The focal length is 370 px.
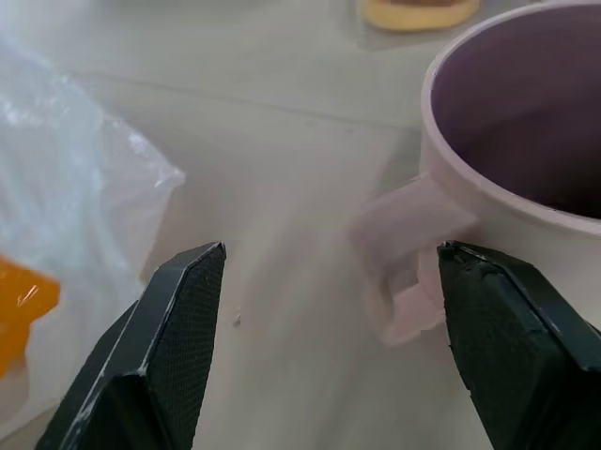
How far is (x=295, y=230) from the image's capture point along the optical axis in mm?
190

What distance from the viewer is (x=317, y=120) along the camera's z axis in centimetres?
23.6

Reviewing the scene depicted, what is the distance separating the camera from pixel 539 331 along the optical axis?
61 mm

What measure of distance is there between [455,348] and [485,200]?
0.121 feet

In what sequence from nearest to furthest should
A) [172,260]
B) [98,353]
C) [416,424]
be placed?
[98,353], [172,260], [416,424]

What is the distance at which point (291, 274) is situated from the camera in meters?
0.174

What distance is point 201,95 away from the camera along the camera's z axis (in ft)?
0.901

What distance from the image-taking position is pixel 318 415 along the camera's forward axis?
135 millimetres

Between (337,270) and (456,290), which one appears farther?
(337,270)

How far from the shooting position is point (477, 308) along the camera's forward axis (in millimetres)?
79

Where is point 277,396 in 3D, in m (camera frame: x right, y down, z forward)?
(-0.008, 0.067, 0.142)

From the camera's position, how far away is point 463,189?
0.275ft

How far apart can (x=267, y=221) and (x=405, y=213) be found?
0.346ft

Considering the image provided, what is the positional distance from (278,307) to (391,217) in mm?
81

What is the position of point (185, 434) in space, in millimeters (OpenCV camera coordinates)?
(-20, 38, 66)

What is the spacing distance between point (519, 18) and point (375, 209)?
2.63 inches

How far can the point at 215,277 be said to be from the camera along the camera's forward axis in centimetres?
9.3

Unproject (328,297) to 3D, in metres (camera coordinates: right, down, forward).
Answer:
(0.013, 0.033, 0.162)

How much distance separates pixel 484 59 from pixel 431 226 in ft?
0.177

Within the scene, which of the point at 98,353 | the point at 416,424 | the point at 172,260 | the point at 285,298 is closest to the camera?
the point at 98,353

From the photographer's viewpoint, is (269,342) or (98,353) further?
(269,342)

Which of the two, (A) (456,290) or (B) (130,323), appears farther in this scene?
(A) (456,290)
